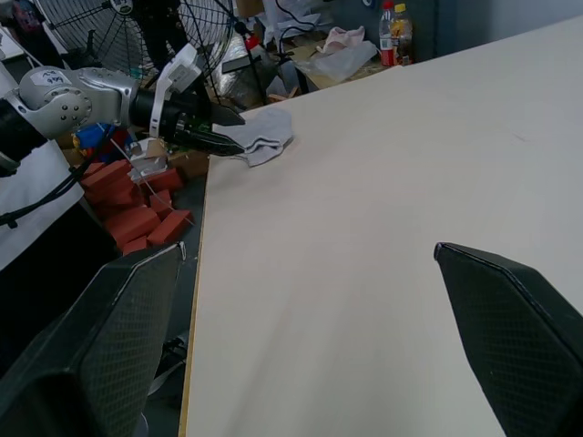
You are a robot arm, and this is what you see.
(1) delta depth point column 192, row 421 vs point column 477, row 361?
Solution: about 6.3 inches
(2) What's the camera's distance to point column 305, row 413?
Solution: about 8.8 inches
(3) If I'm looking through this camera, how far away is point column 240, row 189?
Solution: about 19.5 inches
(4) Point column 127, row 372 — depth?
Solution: about 2.6 inches
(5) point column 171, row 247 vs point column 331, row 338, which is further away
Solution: point column 331, row 338
